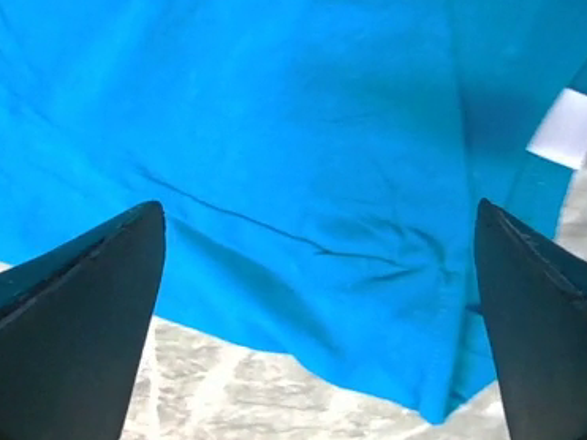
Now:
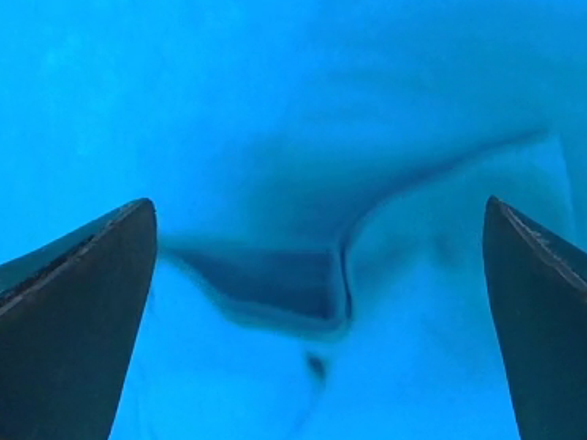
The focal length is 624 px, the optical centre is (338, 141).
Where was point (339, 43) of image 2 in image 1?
out of view
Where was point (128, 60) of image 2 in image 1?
out of view
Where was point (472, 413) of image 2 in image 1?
[321, 24]
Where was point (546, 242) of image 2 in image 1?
on the gripper
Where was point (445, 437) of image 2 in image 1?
[293, 47]
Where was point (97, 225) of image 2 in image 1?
on the gripper
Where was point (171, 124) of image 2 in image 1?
out of view
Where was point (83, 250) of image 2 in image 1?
on the gripper
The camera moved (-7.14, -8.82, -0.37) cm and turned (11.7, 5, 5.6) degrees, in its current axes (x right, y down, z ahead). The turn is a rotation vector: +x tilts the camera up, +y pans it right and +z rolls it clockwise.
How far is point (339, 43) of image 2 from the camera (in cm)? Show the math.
Same point in image 1: out of view, so can't triangulate
Depth ≈ 18.7 cm
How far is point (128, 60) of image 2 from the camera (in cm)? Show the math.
Same point in image 1: out of view, so can't triangulate
Depth ≈ 18.2 cm
